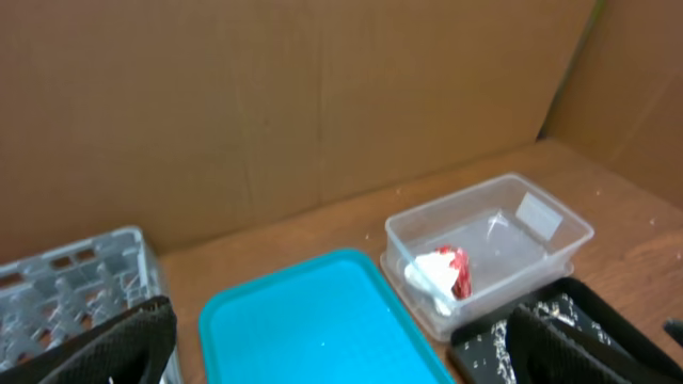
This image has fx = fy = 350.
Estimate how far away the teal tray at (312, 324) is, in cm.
55.2
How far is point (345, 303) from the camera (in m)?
0.577
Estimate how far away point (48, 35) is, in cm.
39.5
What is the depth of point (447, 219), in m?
0.679
